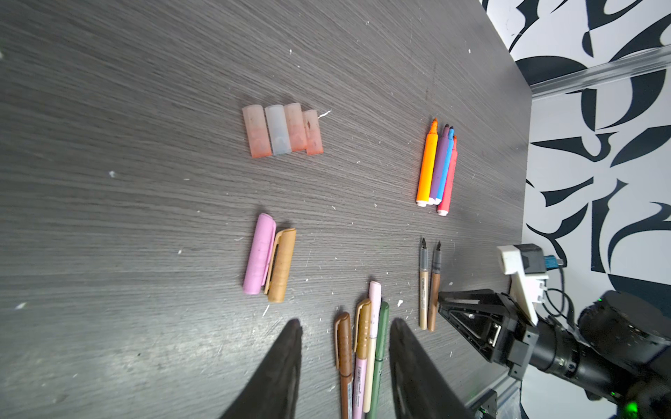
With the gripper as reference, the tan cap at x=281, y=266 sits to the left.
The forward distance from the fingertips along the gripper's pointing direction to the pink cap at x=259, y=254 is eighty-six millimetres.
Horizontally, the pink cap at x=259, y=254 is offset from the gripper to the left.
The tan cap at x=281, y=266 lies ahead of the gripper tips, along the gripper axis, by ninety-two millimetres.
